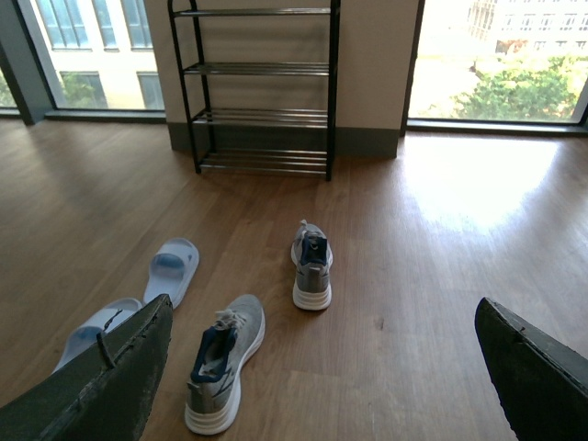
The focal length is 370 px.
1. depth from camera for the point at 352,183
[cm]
134.7 cm.
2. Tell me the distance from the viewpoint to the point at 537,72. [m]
1.662 m.
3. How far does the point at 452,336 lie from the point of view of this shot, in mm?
737 mm.
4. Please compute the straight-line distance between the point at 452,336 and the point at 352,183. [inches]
28.6 in.
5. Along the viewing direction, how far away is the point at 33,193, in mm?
1286 mm.
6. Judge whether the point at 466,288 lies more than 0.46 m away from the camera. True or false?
True.
